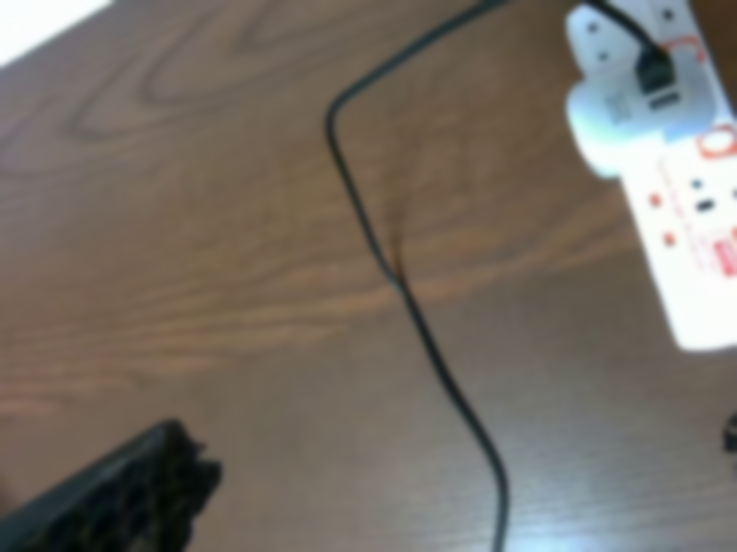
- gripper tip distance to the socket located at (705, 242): 23.0cm
